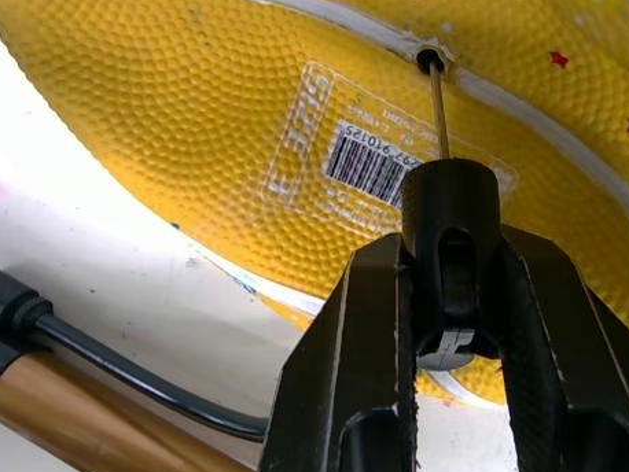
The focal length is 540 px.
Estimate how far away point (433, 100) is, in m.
0.11
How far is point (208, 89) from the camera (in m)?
0.11
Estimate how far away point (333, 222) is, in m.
0.12
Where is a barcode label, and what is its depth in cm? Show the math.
Location: (364, 162)
Endpoints: (358, 188), (381, 140)
Size in pixels = √((381 - 358)² + (188 - 140)²) = 53 px
Physical size ≈ 1.2 cm
Distance from the camera = focal length × physical size / size in pixels = 540 × 1.2 / 53 = 12.2 cm
